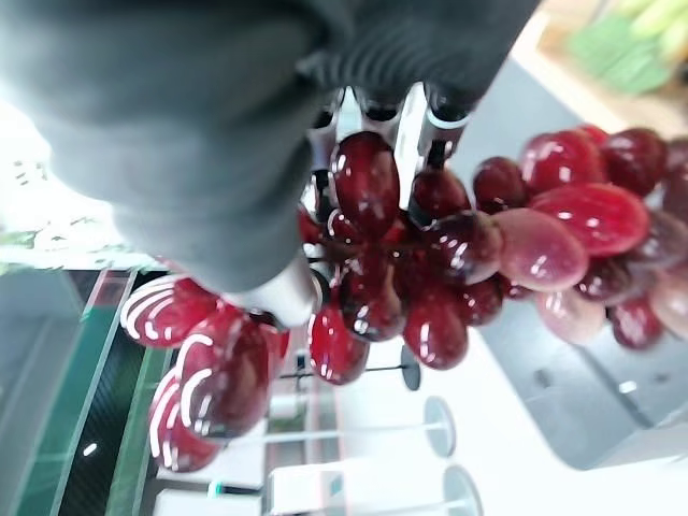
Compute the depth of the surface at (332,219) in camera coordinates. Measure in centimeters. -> Somewhere near 13.1 cm.
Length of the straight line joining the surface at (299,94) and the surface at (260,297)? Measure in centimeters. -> Somewhere around 4.9 cm.
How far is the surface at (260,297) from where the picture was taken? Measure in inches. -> It's roughly 3.5 in from the lens.
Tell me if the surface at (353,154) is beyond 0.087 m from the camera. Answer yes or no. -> yes
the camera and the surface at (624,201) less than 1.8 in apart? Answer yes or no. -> no
